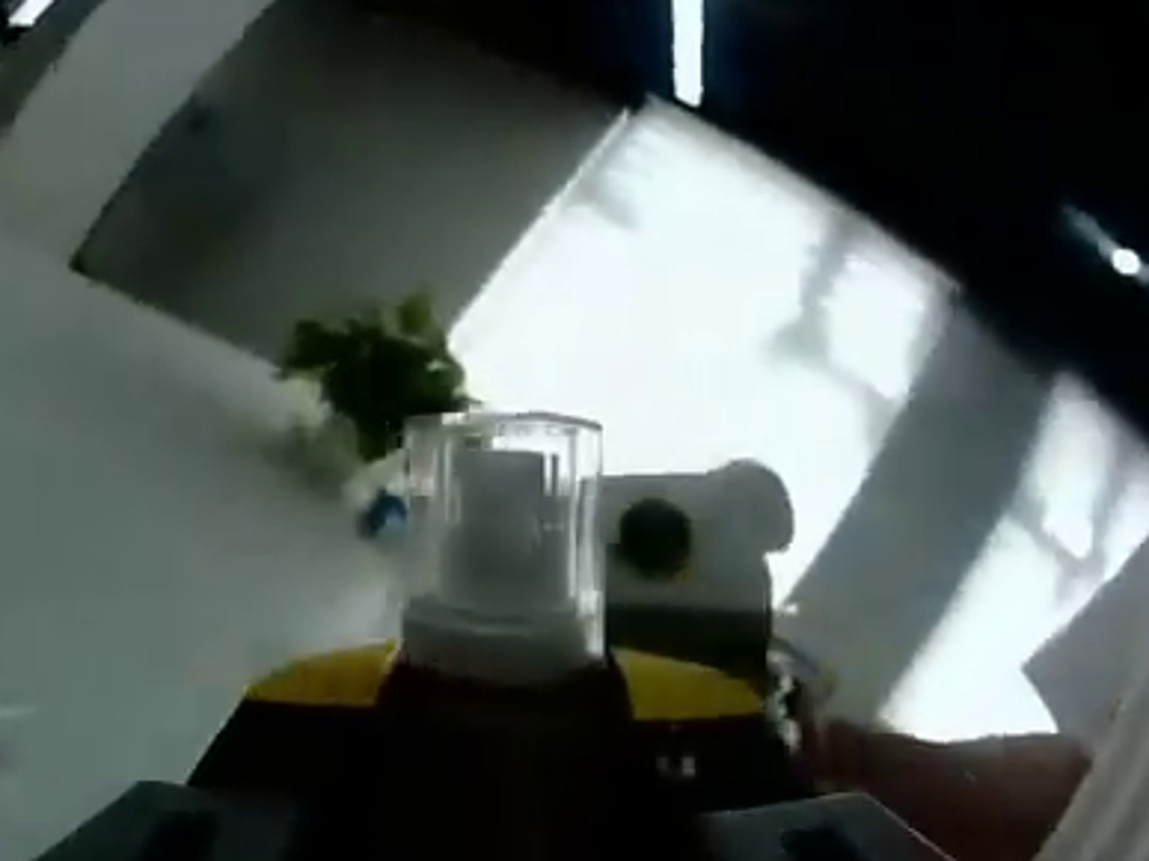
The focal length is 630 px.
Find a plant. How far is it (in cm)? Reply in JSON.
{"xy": [378, 363], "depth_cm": 113.3}
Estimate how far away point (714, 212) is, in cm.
252.8
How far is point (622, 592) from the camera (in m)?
0.188
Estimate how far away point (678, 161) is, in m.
2.626
